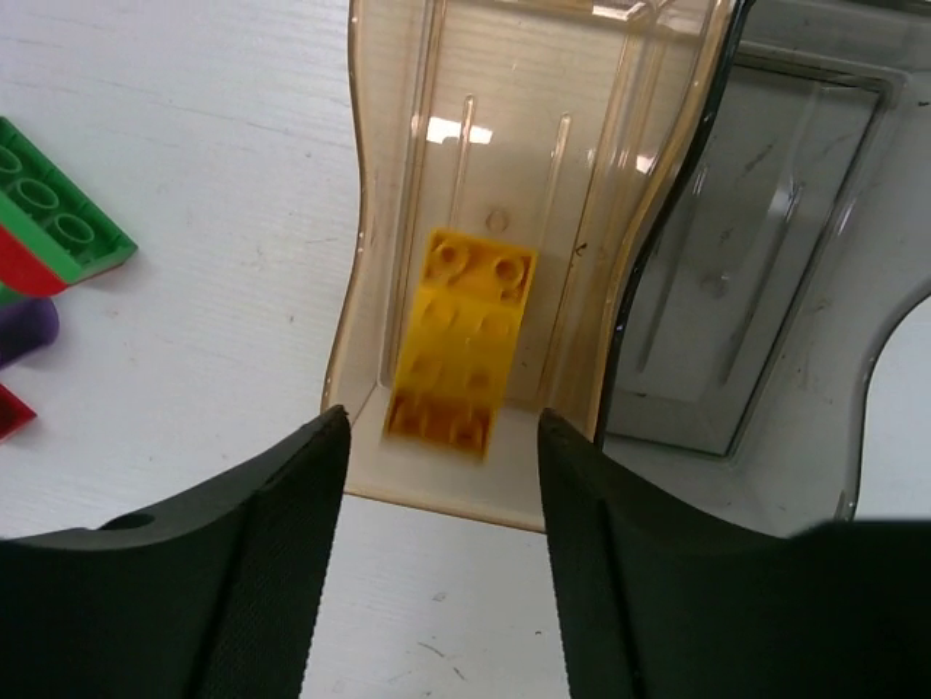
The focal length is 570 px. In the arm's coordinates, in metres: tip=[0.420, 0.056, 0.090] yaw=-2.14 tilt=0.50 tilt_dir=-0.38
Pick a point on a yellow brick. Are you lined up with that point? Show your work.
Yellow brick: at (470, 299)
Spot straight below the gripper: (454, 379)
Gap right in the image ~ 0.003 m
Gap up in the image ~ 0.022 m
Image right, in the arm's axes = (cos(yaw), sin(yaw)) = (cos(-2.14), sin(-2.14)) = (-0.539, -0.842)
Image up, in the arm's axes = (-sin(yaw), cos(yaw)) = (0.842, -0.539)
Move = gap right * image right + gap up * image up = 0.003 * (-0.539, -0.842) + 0.022 * (0.842, -0.539) = (0.017, -0.014) m
Target = tip + move = (0.420, 0.056) + (0.017, -0.014) = (0.437, 0.042) m
Distance to move = sqrt(0.017**2 + (-0.014)**2) = 0.022 m
Lined up (within 0.02 m)? 0.022 >= 0.02, so no
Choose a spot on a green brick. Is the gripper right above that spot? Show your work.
Green brick: at (47, 211)
Spot straight below the gripper: (454, 379)
Gap right in the image ~ -0.152 m
Gap up in the image ~ 0.042 m
Image right, in the arm's axes = (cos(yaw), sin(yaw)) = (cos(-2.14), sin(-2.14)) = (-0.539, -0.842)
Image up, in the arm's axes = (-sin(yaw), cos(yaw)) = (0.842, -0.539)
Move = gap right * image right + gap up * image up = -0.152 * (-0.539, -0.842) + 0.042 * (0.842, -0.539) = (0.117, 0.105) m
Target = tip + move = (0.420, 0.056) + (0.117, 0.105) = (0.537, 0.161) m
Distance to move = sqrt(0.117**2 + 0.105**2) = 0.157 m
Lined up (within 0.02 m)? 0.157 >= 0.02, so no
